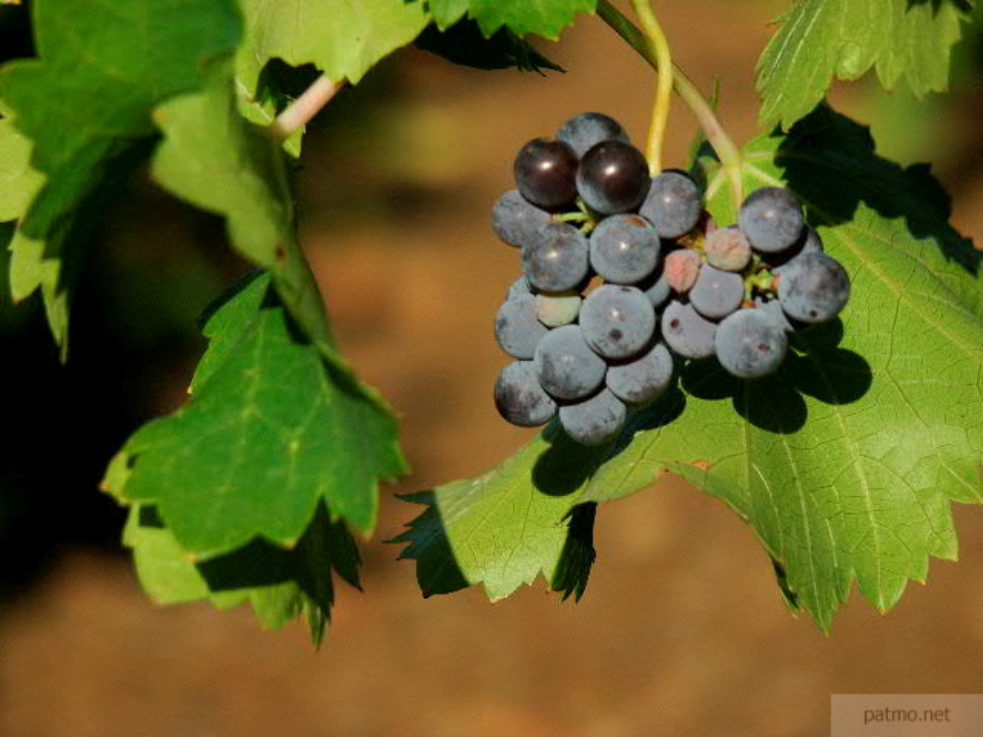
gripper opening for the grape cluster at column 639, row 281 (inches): 2.5
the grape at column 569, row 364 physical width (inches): 0.6
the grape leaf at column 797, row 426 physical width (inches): 5.6
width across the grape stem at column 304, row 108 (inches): 0.2
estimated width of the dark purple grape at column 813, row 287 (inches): 0.5
